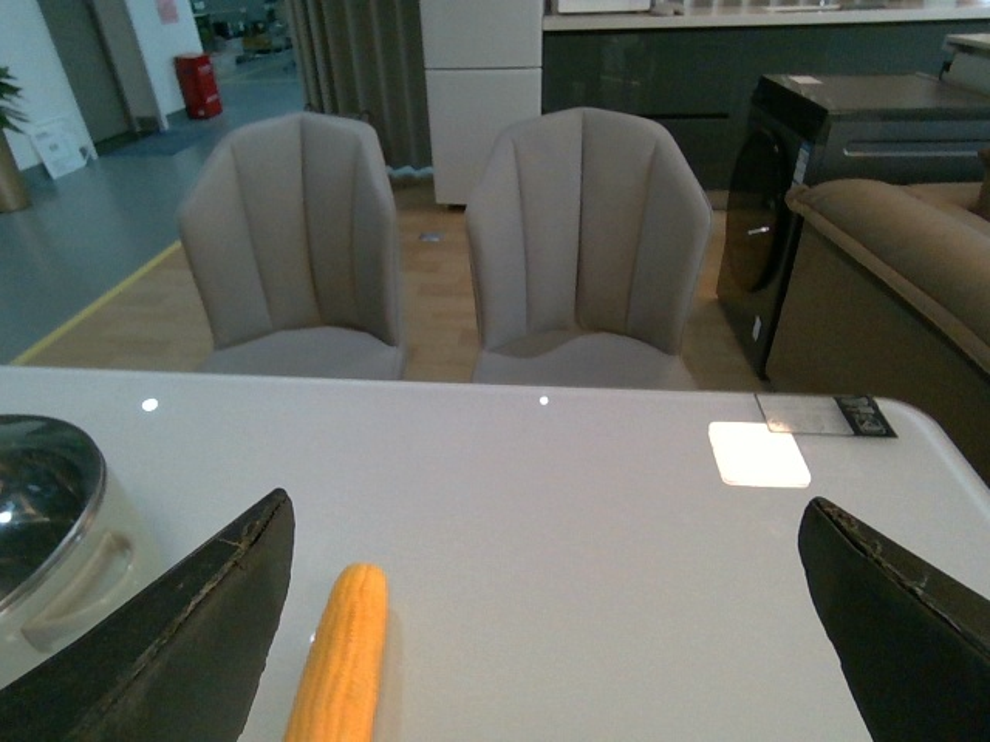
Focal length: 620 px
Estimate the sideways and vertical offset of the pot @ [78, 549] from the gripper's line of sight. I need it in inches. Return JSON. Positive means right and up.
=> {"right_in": -10.4, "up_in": -8.2}
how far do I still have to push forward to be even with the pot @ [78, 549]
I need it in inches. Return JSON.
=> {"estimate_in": 7.7}
